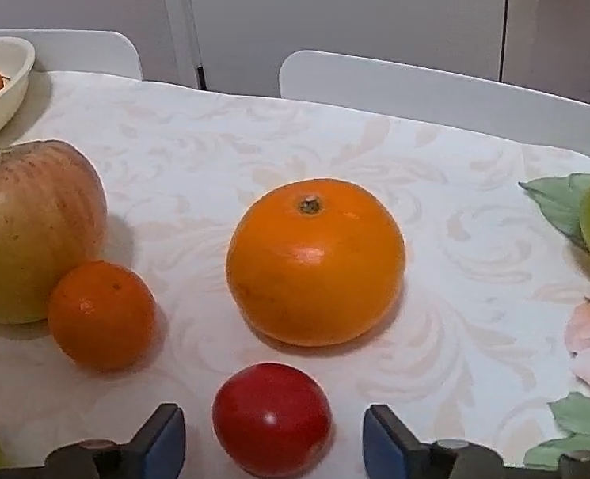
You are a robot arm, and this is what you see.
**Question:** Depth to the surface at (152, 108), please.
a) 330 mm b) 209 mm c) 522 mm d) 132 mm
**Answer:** a

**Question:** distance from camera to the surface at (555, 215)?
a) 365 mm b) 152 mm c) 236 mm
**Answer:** c

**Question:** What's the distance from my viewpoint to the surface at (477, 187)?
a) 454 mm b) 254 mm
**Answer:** b

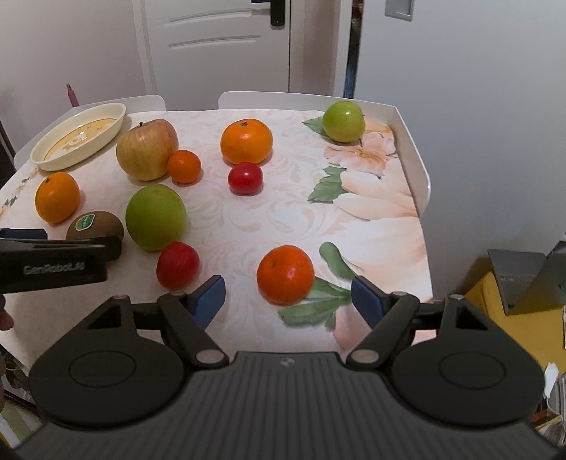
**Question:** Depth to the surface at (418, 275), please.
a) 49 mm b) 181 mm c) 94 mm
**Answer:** b

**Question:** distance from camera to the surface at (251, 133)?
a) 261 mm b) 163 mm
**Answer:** a

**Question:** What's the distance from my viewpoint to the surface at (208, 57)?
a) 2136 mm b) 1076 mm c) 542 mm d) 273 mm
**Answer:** b

